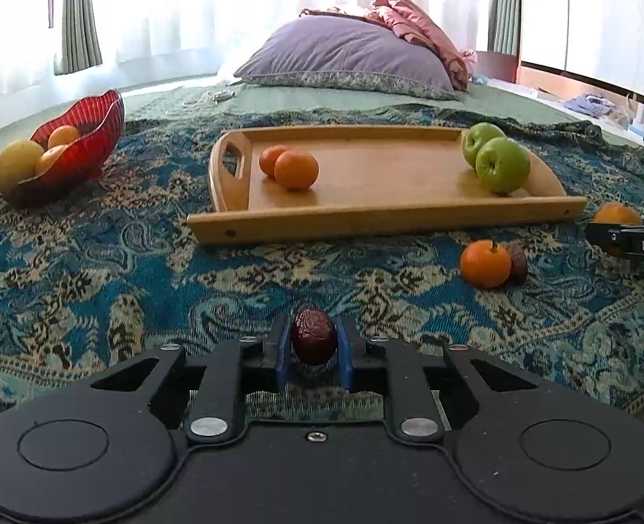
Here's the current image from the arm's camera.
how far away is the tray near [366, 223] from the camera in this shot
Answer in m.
About 0.266 m.
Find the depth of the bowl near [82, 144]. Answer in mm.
About 314 mm.
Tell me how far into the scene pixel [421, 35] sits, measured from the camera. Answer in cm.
About 95.4 cm.
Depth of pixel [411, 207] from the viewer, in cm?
About 26.4 cm.
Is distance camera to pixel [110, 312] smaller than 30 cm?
Yes.
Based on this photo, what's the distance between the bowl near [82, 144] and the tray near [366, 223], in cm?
About 31.5 cm.
